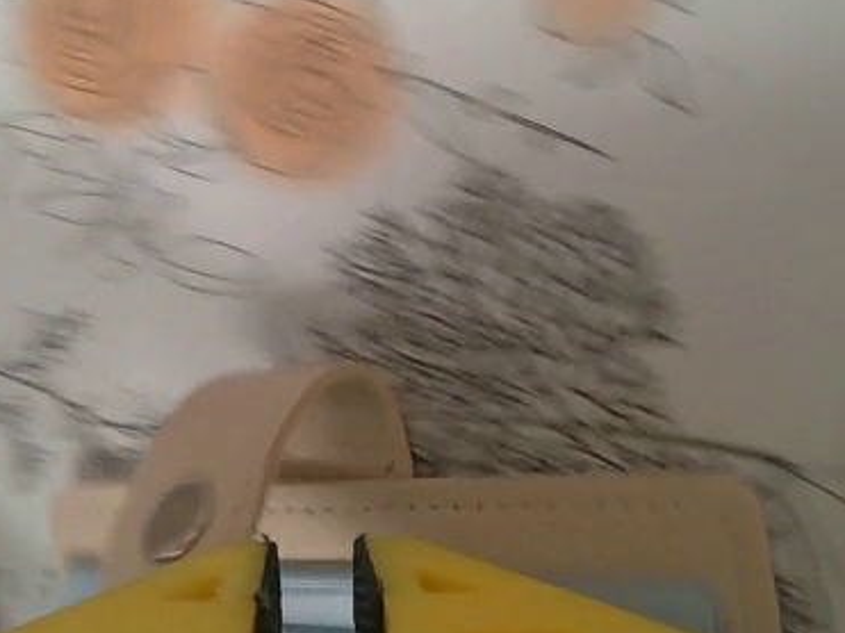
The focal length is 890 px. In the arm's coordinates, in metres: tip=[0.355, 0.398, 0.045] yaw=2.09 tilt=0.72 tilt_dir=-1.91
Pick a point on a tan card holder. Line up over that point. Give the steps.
Tan card holder: pixel (324, 424)
Going straight down, the gripper lands at: (389, 540)
Gap right in the picture ≈ -0.011 m
Gap up in the picture ≈ 0.013 m
Picture right, in the arm's axes = (cos(yaw), sin(yaw)) = (cos(2.09), sin(2.09)) = (-0.496, 0.868)
Picture up, in the arm's axes = (-sin(yaw), cos(yaw)) = (-0.868, -0.496)
Move = gap right * picture right + gap up * picture up = -0.011 * (-0.496, 0.868) + 0.013 * (-0.868, -0.496) = (-0.006, -0.016) m
New position = tip + move = (0.355, 0.398) + (-0.006, -0.016) = (0.349, 0.382) m
Distance to move = sqrt((-0.006)^2 + (-0.016)^2) = 0.017 m
Lined up before the move (within 0.02 m)? 0.017 < 0.02, so yes
